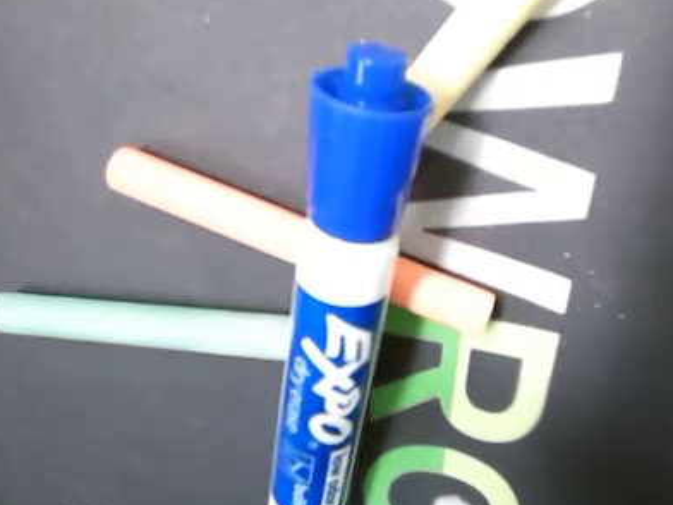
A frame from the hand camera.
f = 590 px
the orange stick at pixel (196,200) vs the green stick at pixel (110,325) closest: The orange stick
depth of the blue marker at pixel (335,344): 103 millimetres
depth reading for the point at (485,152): 107 millimetres
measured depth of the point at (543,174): 105 millimetres
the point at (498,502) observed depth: 141 millimetres
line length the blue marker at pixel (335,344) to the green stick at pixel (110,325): 63 millimetres
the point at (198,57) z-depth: 116 millimetres
